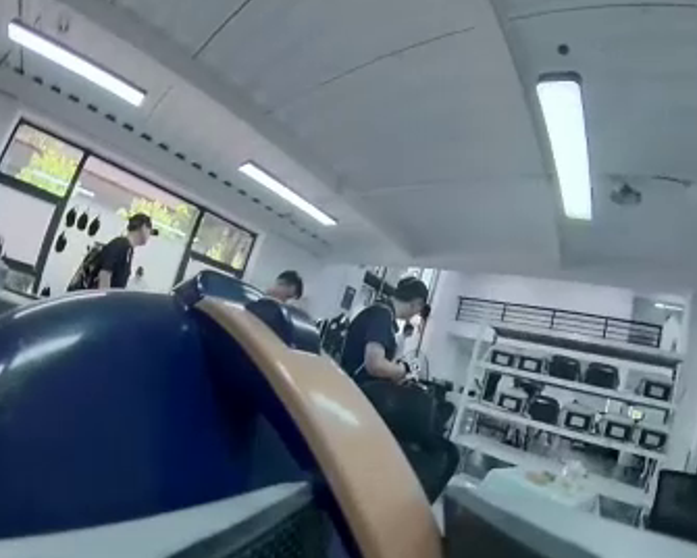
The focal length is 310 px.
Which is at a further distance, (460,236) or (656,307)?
(656,307)

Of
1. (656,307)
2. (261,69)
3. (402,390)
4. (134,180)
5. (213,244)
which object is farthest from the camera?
(656,307)

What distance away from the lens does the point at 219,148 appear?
3.184 m

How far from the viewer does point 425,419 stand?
2.894 feet

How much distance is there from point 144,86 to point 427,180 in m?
2.567

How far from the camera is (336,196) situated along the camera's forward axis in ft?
10.410

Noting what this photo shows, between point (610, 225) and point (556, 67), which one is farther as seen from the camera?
point (610, 225)

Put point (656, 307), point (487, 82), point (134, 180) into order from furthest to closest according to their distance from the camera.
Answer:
point (656, 307) → point (134, 180) → point (487, 82)

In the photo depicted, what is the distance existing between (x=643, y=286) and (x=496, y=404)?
1.893 meters

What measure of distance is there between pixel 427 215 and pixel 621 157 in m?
1.879

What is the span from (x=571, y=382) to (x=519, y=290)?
17.593 feet

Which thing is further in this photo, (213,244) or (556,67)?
(213,244)

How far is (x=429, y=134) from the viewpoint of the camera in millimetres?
2116

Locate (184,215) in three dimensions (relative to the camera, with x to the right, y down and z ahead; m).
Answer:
(-2.144, -0.865, 4.008)

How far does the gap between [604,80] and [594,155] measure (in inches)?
22.90

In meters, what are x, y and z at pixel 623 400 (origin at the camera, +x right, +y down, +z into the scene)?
(2.194, 0.909, 1.820)

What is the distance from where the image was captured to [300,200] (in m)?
3.065

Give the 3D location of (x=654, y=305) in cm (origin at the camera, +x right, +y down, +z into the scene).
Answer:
(703.8, 31.5, 530.8)

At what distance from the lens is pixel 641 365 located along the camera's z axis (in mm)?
1969

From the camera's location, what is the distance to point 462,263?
3.667 meters

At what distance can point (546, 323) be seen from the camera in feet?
21.506

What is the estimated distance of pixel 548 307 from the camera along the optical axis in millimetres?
6596

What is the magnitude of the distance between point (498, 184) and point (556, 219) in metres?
0.571
